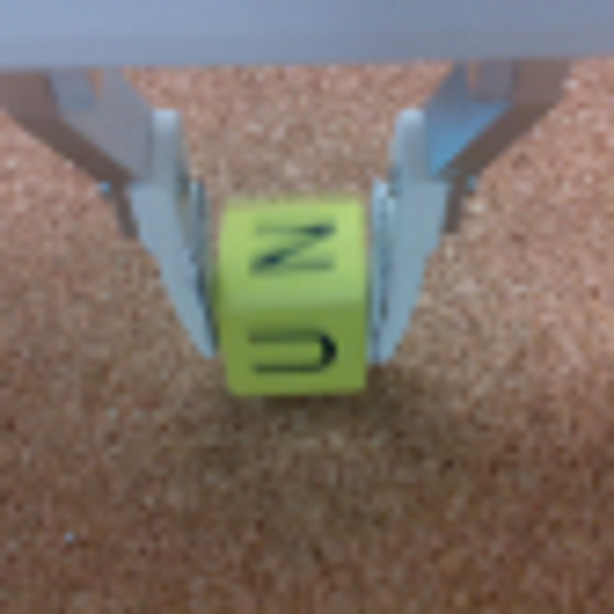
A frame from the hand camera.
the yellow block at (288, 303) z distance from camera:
172 millimetres
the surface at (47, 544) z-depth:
185 millimetres
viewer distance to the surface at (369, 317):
178 millimetres
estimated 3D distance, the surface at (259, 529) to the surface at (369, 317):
57 millimetres
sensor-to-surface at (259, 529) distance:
184 millimetres
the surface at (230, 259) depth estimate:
175 millimetres
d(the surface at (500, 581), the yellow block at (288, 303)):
78 millimetres
